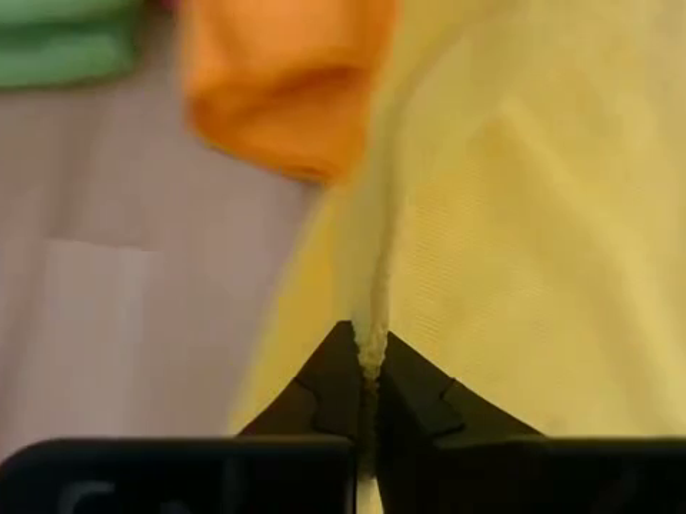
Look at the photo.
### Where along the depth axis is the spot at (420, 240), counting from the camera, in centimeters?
About 19.4 centimeters from the camera.

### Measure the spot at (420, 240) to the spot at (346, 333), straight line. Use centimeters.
Roughly 10.3 centimeters in a straight line.

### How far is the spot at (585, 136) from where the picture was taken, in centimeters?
Estimated at 21.1 centimeters.

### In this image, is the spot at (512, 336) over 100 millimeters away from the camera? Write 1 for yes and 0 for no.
1

